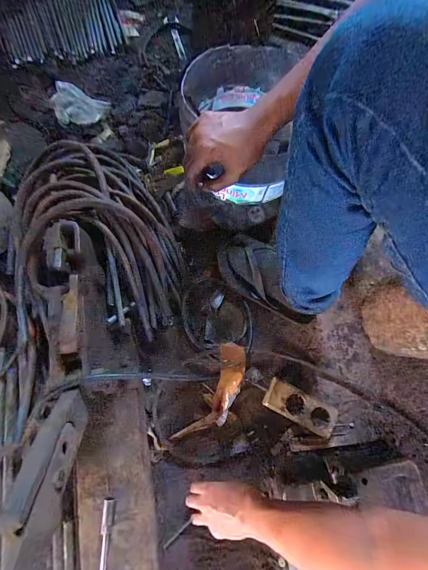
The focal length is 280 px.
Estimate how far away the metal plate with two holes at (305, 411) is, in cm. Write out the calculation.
Opposite edges: (267, 391), (334, 426)
Real size: about 15.5 cm
Size in pixels = sqrt((334 - 267)^2 + (426 - 391)^2) = 76 px
Depth = focal length * real size / size in pixels = 280 * 15.5 / 76 = 57.1 cm
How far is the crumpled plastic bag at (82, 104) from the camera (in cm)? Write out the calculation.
Opposite edges: (50, 103), (110, 103)
Real size: about 16.0 cm
Size in pixels = 110 - 50 = 60 px
Depth = focal length * real size / size in pixels = 280 * 16.0 / 60 = 74.7 cm
